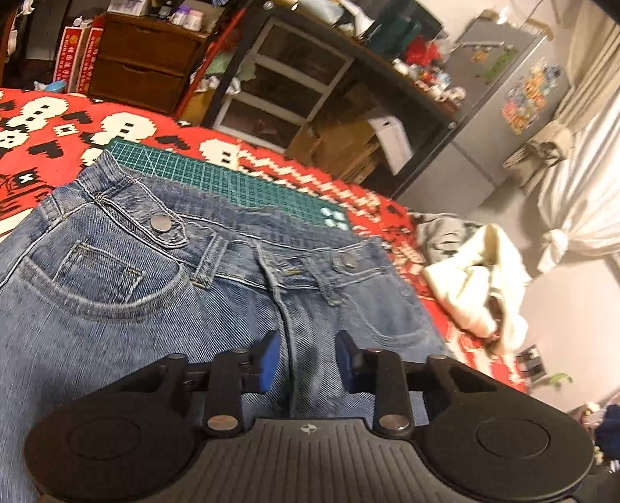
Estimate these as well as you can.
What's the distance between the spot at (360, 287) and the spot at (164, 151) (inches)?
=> Roughly 9.6 in in a straight line.
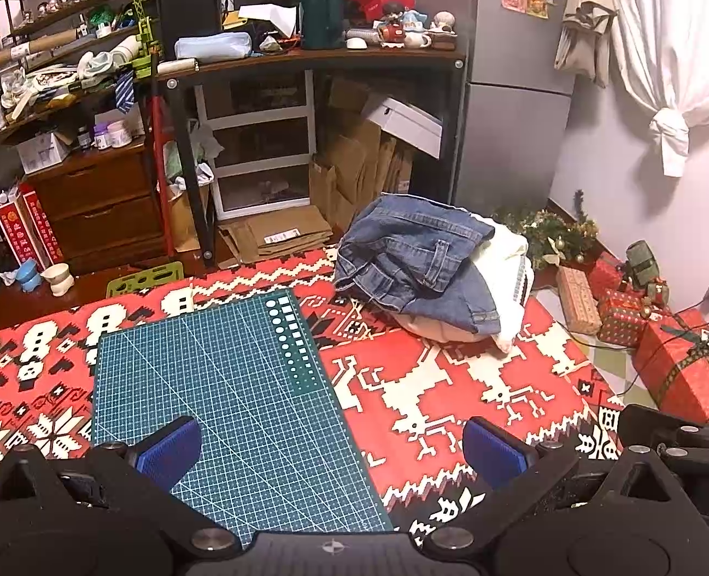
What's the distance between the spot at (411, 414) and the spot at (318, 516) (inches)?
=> Roughly 6.2 in in a straight line.
